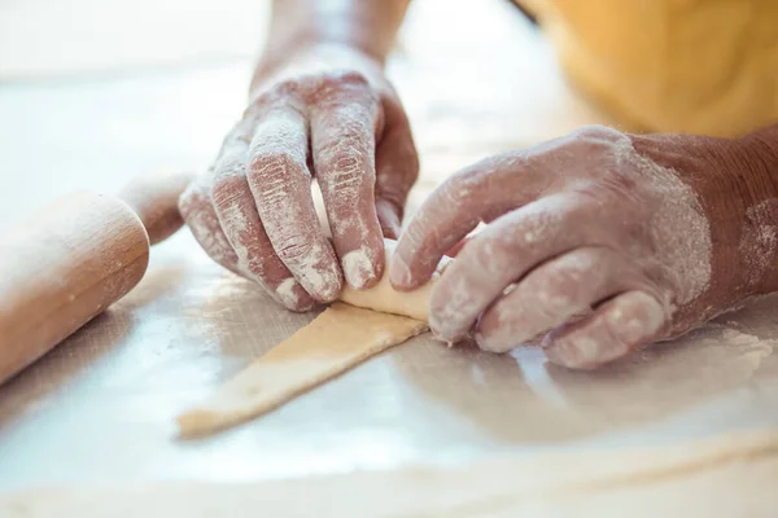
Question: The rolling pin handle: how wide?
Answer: 3.2 centimetres

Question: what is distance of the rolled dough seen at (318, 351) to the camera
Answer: 48.3 centimetres

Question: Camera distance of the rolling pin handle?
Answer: 57.1 centimetres

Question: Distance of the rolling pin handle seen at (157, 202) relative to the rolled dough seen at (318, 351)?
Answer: 13.3 centimetres

